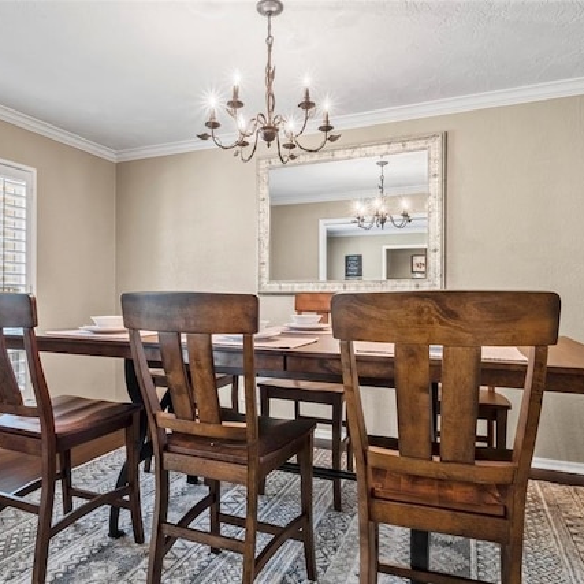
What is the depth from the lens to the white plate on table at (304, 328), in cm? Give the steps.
Opposite edges: (285, 326), (330, 327)
True size across the line of sight ≈ 21.8 cm
Size in pixels = √((330 − 285)² + (327 − 326)²) = 45 px
Focal length ≈ 490 px
Distance = focal length × true size ÷ size in pixels = 490 × 21.8 ÷ 45 = 237.4 cm
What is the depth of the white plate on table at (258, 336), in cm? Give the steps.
Opposite edges: (218, 339), (281, 330)
True size across the line of sight ≈ 27.4 cm
Size in pixels = √((281 − 218)² + (339 − 330)²) = 64 px
Distance = focal length × true size ÷ size in pixels = 490 × 27.4 ÷ 64 = 209.8 cm
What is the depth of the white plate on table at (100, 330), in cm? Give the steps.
Opposite edges: (80, 328), (126, 330)
True size across the line of sight ≈ 22.7 cm
Size in pixels = √((126 − 80)² + (330 − 328)²) = 46 px
Distance = focal length × true size ÷ size in pixels = 490 × 22.7 ÷ 46 = 241.8 cm
